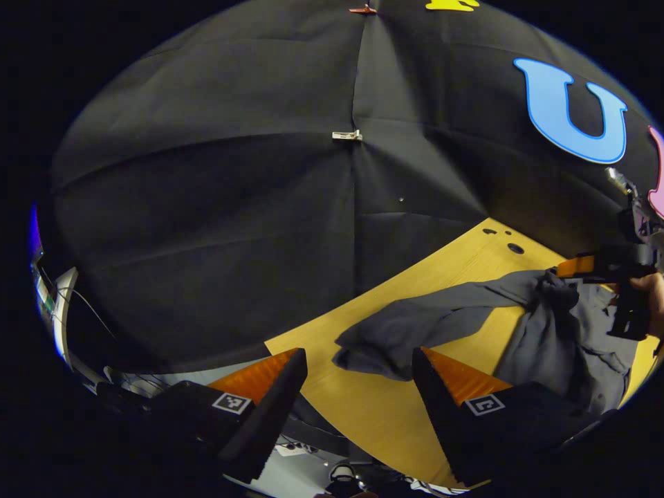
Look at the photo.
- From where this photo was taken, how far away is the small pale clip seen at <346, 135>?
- 0.578 metres
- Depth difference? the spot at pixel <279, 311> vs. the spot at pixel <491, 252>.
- 0.306 metres
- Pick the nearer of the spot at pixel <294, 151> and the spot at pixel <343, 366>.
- the spot at pixel <343, 366>
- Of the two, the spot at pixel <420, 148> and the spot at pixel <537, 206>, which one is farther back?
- the spot at pixel <420, 148>
